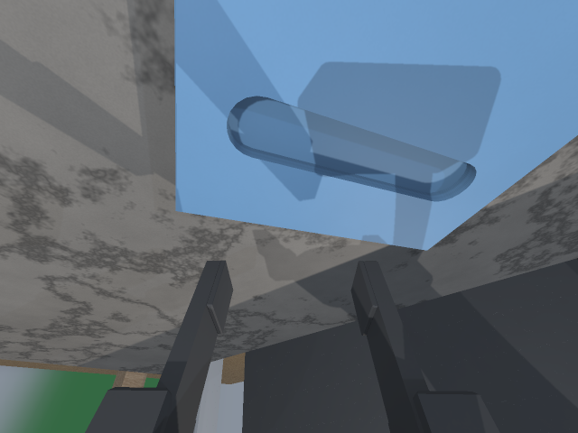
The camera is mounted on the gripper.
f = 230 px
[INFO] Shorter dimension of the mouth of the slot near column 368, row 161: 2.5cm
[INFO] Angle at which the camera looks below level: 43°
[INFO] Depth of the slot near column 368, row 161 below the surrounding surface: 0.7cm
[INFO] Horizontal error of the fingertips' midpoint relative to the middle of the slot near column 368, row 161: 5.8cm
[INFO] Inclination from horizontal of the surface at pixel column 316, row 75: 0°
